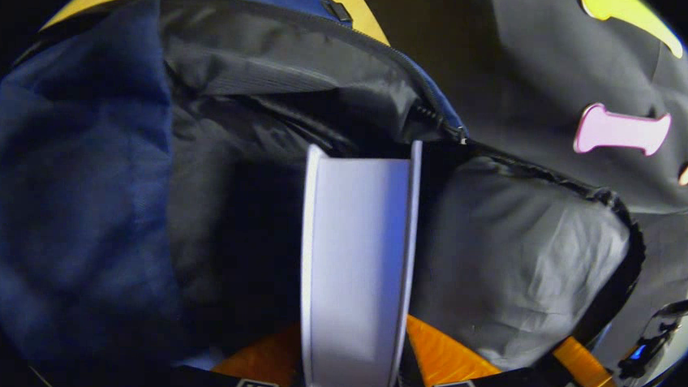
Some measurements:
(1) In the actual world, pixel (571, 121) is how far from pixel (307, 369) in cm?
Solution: 63.0
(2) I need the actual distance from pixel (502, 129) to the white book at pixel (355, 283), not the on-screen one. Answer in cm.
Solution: 60.0
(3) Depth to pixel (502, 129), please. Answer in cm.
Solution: 50.7
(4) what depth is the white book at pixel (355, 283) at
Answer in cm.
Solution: 8.2
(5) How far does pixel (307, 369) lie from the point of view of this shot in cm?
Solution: 7.6
